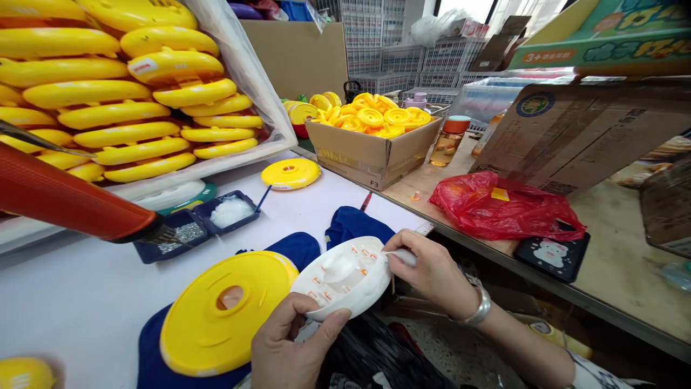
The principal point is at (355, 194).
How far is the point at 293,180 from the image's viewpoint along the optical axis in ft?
1.692

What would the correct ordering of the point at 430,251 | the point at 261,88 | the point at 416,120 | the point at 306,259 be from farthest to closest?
the point at 261,88, the point at 416,120, the point at 306,259, the point at 430,251

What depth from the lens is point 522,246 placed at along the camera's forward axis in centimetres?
32.1

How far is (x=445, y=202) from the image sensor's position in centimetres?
36.5

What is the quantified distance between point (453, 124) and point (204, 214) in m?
0.719

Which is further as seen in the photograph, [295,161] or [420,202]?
[295,161]

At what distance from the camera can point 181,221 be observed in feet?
1.341

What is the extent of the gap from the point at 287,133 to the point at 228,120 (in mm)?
158

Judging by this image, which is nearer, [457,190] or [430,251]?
[430,251]

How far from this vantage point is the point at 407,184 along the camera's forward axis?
505 mm

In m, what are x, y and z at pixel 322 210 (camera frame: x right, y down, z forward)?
(-0.088, 0.058, 0.452)

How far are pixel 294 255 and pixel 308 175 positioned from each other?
1.007 feet

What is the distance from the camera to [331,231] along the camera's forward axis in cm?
37.5

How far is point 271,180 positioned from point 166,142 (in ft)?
0.878

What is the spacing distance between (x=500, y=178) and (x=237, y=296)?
66.6 cm

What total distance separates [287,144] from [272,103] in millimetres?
149

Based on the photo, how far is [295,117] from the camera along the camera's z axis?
2.501 ft

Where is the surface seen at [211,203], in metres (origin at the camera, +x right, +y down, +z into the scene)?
(-0.362, 0.032, 0.425)

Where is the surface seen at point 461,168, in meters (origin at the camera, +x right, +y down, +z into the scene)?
(0.366, -0.117, 0.589)

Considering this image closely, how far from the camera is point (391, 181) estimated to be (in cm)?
49.0

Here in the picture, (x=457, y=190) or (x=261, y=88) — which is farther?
(x=261, y=88)

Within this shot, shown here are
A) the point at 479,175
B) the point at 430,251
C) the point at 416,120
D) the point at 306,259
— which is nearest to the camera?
the point at 430,251

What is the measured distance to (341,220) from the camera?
1.242 ft
